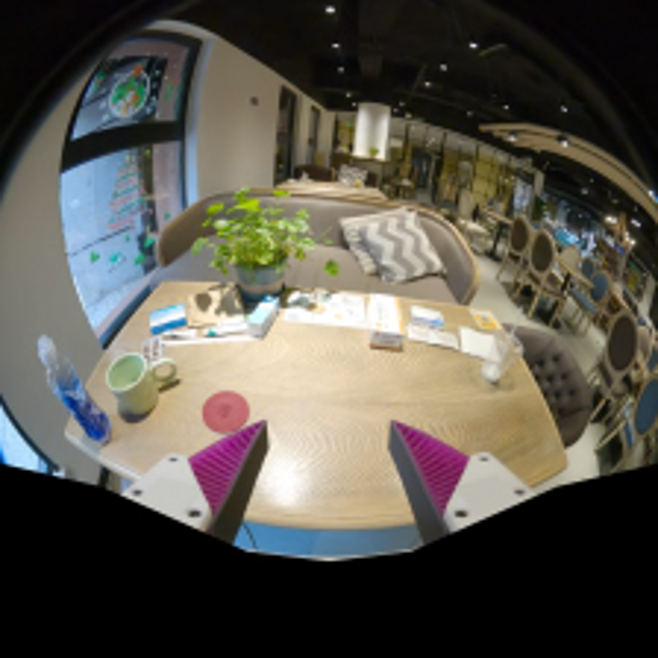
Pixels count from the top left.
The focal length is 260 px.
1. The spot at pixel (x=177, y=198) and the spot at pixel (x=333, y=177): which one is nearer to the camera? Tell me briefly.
The spot at pixel (x=177, y=198) is closer to the camera.
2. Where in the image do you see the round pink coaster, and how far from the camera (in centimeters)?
(x=224, y=409), 42.1 centimetres
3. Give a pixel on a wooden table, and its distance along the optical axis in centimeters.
(x=339, y=398), 47.3 centimetres
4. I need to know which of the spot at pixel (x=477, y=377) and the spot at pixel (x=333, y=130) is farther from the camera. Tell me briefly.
It would be the spot at pixel (x=333, y=130).
